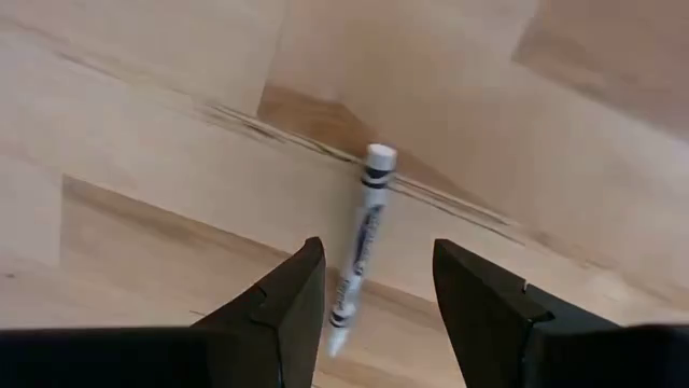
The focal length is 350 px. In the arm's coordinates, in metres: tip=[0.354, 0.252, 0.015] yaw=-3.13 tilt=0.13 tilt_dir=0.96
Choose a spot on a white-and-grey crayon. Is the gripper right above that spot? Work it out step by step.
White-and-grey crayon: at (381, 157)
Going straight down, the gripper lands at: (384, 222)
Gap right in the picture: about -0.003 m
Gap up in the picture: about 0.025 m
Picture right, in the arm's axes = (cos(yaw), sin(yaw)) = (cos(-3.13), sin(-3.13)) = (-1.000, -0.012)
Picture up, in the arm's axes = (-sin(yaw), cos(yaw)) = (0.012, -1.000)
Move = gap right * picture right + gap up * picture up = -0.003 * (-1.000, -0.012) + 0.025 * (0.012, -1.000) = (0.003, -0.025) m
New position = tip + move = (0.354, 0.252) + (0.003, -0.025) = (0.357, 0.227) m
Distance to move = sqrt(0.003^2 + (-0.025)^2) = 0.025 m
Lined up (within 0.02 m)? 0.025 >= 0.02, so no
